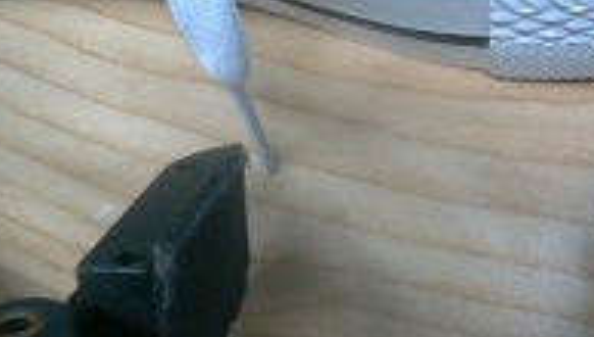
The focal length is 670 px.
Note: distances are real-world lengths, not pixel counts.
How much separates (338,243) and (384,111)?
2.7cm

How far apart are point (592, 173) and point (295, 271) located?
53mm

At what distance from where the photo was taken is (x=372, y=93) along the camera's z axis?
12.3cm

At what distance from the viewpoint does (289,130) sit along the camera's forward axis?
0.122 m

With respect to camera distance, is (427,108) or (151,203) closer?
(151,203)

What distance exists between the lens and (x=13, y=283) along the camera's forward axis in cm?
11.9

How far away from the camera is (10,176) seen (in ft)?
0.418

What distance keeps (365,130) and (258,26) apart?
0.107ft

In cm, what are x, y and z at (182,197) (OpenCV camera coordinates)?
(-1.3, 0.3, 7.9)

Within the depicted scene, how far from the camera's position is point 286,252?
0.112 meters

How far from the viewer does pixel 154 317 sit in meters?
0.067

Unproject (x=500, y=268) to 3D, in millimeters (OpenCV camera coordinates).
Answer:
(33, 16, 104)

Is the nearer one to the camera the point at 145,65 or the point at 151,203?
the point at 151,203

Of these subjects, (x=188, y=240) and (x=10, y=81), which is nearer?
(x=188, y=240)

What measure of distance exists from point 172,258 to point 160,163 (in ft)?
0.188

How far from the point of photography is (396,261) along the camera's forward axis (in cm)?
10.8

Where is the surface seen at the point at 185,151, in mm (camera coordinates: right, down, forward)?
(-20, -3, 124)

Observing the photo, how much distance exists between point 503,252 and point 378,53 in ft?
0.150

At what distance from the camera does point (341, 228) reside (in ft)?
0.368

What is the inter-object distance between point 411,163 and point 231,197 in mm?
42

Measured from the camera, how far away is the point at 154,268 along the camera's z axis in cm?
6.6
